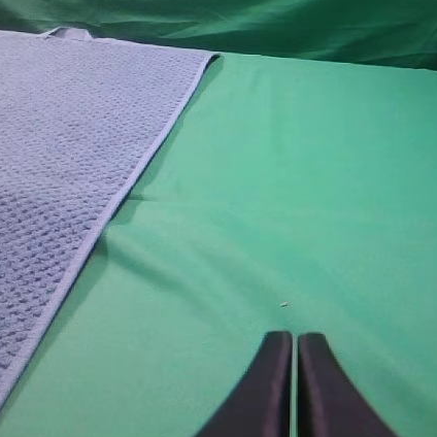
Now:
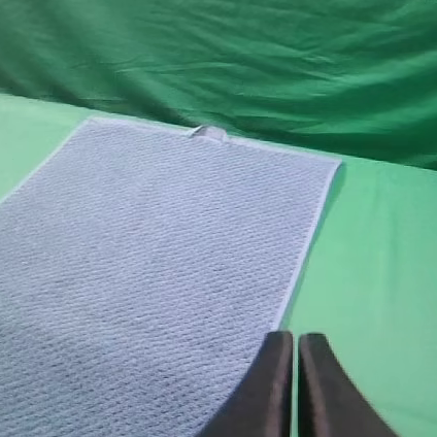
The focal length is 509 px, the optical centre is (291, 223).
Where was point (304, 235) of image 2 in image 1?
[178, 101]
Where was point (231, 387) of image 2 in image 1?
[88, 203]
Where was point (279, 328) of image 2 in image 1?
[150, 161]
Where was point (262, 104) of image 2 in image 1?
[128, 5]
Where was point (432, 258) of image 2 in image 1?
[316, 112]
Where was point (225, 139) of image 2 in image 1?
[87, 39]
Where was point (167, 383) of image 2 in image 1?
[3, 203]
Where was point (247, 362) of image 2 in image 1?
[110, 186]
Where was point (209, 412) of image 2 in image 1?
[58, 225]
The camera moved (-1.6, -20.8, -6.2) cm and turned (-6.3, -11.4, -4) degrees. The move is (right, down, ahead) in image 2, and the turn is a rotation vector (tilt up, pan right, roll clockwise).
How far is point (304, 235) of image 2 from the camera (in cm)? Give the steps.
Match in image 1: (178, 101)
Lens distortion: small
Corrected for the turn = (178, 101) rotated by (6.3, 11.4, 4) degrees = (290, 39)
Disparity in y = 39 - 235 = -196 px
Pixels from centre = 39 - 223 = -184 px
Depth = (focal length × move down - pixels from centre × move ahead) / disparity = (509 × (-20.8) - (-184) × (-6.2)) / (-196) = (-10587.2 - 1140.8) / (-196) = -11728 / (-196) = 59.8 cm
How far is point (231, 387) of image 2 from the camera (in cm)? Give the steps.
Match in image 1: (88, 203)
Lens distortion: small
Corrected for the turn = (88, 203) rotated by (6.3, 11.4, 4) degrees = (200, 139)
Disparity in y = 139 - 387 = -248 px
Pixels from centre = 139 - 223 = -84 px
Depth = (focal length × move down - pixels from centre × move ahead) / disparity = (509 × (-20.8) - (-84) × (-6.2)) / (-248) = (-10587.2 - 520.8) / (-248) = -11108 / (-248) = 44.8 cm
